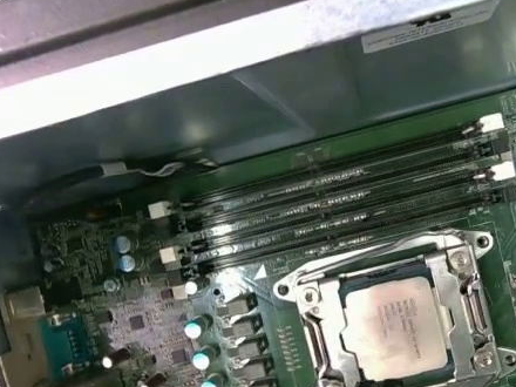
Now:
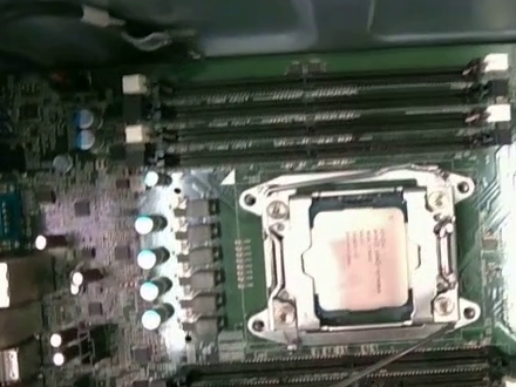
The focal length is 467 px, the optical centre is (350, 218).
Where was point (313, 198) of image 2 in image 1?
[341, 279]
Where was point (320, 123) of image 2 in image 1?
[334, 207]
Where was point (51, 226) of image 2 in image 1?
[113, 343]
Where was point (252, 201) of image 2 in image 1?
[285, 290]
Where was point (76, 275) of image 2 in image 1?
[142, 386]
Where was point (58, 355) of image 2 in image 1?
out of view
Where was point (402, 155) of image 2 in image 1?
[418, 222]
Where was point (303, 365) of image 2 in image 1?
out of view
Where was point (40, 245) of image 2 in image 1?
[107, 365]
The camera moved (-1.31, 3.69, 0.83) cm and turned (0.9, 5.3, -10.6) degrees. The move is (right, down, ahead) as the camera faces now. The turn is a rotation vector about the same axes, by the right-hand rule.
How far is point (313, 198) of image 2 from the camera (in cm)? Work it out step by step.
Match in image 1: (341, 279)
Lens distortion: small
Without the rotation = (341, 279) rotated by (-0.9, -5.3, 10.6) degrees = (286, 280)
Disparity in y = 280 − 198 = 82 px
Pixels from centre = 280 − 218 = 62 px
Depth = (focal length × move down − pixels from centre × move ahead) / disparity = (467 × 3.69 − 62 × 0.83) / 82 = (1723.23 − 51.46) / 82 = 1671.77 / 82 = 20.4 cm
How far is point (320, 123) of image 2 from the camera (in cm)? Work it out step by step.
Match in image 1: (334, 207)
Lens distortion: small
Without the rotation = (334, 207) rotated by (-0.9, -5.3, 10.6) degrees = (292, 207)
Disparity in y = 207 − 123 = 84 px
Pixels from centre = 207 − 218 = -11 px
Depth = (focal length × move down − pixels from centre × move ahead) / disparity = (467 × 3.69 − (-11) × 0.83) / 84 = (1723.23 − (-9.13)) / 84 = 1732.36 / 84 = 20.6 cm
